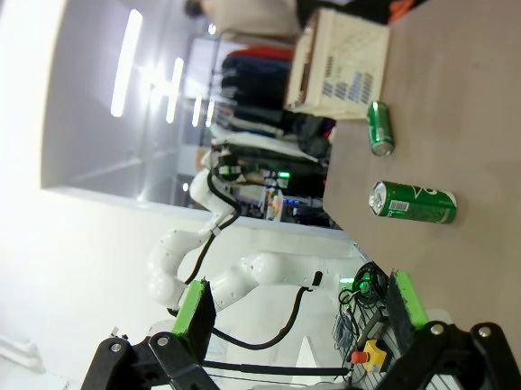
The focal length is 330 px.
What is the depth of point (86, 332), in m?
1.73
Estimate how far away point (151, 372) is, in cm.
9.1
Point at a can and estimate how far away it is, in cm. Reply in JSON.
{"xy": [391, 200], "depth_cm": 43.1}
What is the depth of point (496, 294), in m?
0.33
